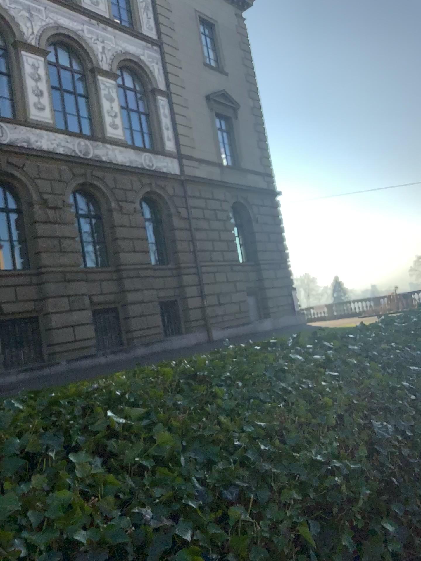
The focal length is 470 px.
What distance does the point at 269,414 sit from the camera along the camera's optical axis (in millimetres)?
1559

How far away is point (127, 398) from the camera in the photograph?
150 centimetres

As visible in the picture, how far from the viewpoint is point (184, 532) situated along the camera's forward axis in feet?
3.26

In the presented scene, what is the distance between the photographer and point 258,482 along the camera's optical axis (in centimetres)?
123

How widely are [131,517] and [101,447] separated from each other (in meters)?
0.26

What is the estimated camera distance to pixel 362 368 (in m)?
2.26

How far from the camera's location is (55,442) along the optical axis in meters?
1.16

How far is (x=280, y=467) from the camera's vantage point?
1.32 meters

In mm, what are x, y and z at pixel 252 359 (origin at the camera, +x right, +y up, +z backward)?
(188, -375, -2076)

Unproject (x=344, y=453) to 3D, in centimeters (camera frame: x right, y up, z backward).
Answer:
(45, -60, -157)

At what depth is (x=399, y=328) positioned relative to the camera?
123 inches

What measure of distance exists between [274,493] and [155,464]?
0.31 meters

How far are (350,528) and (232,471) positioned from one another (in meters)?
0.49

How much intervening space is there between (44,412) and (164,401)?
14.3 inches

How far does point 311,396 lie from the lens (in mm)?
1808

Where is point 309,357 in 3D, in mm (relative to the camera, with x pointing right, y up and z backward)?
(472, -392, -2227)
